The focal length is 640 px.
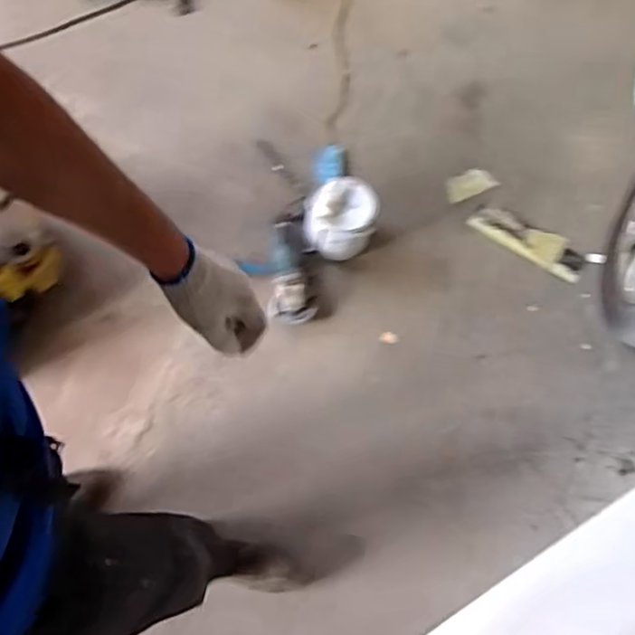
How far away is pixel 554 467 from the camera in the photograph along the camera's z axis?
55.67 inches

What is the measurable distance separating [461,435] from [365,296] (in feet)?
1.276

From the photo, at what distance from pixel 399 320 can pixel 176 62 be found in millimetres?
945

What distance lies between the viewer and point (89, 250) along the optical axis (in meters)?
1.447

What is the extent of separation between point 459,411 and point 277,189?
2.282ft

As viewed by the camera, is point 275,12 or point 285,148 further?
point 275,12

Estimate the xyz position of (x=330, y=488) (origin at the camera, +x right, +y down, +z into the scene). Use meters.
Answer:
(0.029, 0.376, 1.403)

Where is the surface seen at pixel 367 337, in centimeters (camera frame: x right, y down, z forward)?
(11.6, 4.7, 148.4)

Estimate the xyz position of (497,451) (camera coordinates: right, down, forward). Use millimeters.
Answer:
(396, 296, 1412)

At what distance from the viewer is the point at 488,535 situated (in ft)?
4.418

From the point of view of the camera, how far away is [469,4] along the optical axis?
1.891 m

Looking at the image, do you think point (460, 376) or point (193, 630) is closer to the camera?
point (193, 630)

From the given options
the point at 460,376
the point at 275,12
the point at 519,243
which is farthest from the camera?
the point at 275,12

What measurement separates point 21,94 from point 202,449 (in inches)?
42.04

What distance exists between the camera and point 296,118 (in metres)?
1.738

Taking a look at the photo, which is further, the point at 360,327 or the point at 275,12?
the point at 275,12

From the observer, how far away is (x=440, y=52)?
72.23 inches

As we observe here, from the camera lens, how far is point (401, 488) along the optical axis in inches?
54.56

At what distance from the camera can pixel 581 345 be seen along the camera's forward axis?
154.3 cm

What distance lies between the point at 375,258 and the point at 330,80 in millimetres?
549

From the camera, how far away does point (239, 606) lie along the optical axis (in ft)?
4.294

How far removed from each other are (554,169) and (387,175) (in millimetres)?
453

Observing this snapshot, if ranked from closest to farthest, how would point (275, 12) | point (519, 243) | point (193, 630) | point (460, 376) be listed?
point (193, 630), point (460, 376), point (519, 243), point (275, 12)
